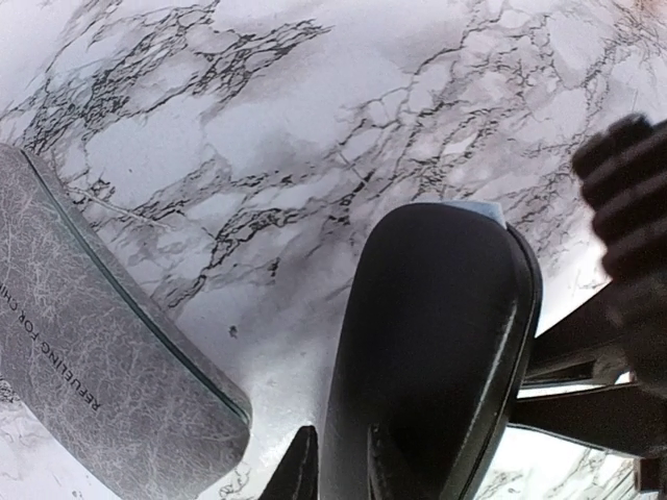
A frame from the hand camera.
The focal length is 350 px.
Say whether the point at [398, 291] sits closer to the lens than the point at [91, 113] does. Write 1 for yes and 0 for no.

1

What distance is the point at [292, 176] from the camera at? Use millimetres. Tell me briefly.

Depth: 143 millimeters.

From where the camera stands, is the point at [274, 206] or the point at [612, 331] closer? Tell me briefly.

That would be the point at [612, 331].

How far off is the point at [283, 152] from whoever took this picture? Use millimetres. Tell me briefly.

142 millimeters.

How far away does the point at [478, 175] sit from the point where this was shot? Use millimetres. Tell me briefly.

Approximately 157 millimeters.

